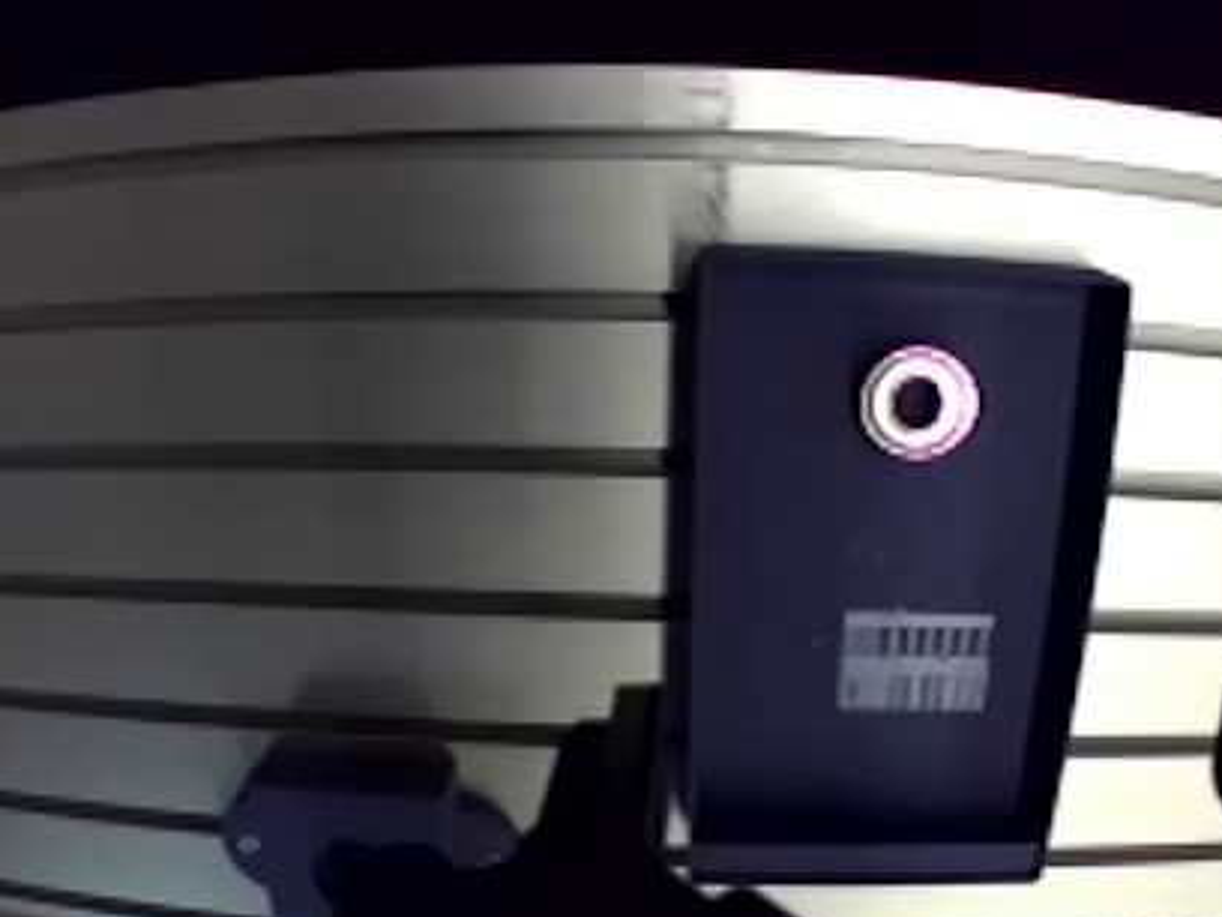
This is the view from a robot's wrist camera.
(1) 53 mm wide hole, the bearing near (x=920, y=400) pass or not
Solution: Yes
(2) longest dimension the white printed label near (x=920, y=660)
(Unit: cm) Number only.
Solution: 5.1
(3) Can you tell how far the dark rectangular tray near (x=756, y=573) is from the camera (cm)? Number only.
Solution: 36.9
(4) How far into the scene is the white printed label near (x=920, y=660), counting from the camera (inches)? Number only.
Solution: 15.0
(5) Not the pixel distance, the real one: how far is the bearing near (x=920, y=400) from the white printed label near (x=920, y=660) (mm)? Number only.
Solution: 90
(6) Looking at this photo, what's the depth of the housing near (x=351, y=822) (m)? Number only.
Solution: 0.382
